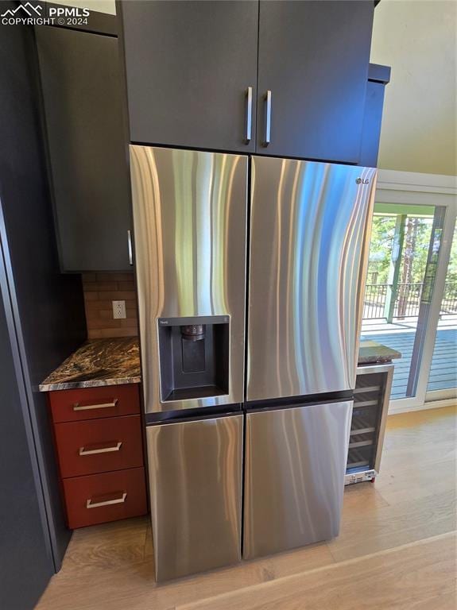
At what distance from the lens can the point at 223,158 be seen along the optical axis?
0.89 m

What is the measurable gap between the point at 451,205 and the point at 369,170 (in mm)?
1865

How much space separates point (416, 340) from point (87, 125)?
3.13 meters

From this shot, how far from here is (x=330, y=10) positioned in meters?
0.91

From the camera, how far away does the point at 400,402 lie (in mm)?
2623

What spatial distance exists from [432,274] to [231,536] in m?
2.60

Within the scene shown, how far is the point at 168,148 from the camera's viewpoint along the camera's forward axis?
85cm

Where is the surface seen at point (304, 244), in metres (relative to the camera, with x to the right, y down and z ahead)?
(0.30, -0.24, 1.02)

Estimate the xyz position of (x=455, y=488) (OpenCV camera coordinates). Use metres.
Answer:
(1.55, 1.26, 1.76)

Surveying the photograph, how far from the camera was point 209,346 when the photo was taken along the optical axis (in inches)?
43.4

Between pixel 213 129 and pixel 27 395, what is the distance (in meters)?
1.24

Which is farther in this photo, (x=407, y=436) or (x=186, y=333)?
(x=407, y=436)

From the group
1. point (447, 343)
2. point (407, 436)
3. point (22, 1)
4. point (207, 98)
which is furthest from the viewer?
point (447, 343)

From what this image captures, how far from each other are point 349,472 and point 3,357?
205 cm

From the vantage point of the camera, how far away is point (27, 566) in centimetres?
105

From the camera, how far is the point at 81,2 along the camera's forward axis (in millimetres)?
1312

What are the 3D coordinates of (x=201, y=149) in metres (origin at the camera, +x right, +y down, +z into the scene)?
(-0.10, -0.55, 0.91)

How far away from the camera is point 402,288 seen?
243 centimetres

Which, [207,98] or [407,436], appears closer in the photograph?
[207,98]

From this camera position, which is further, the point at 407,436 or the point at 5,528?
the point at 407,436

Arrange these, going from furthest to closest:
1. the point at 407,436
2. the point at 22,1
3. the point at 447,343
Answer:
the point at 447,343 → the point at 407,436 → the point at 22,1

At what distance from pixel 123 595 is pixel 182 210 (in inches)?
66.1

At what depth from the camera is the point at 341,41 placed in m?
0.94
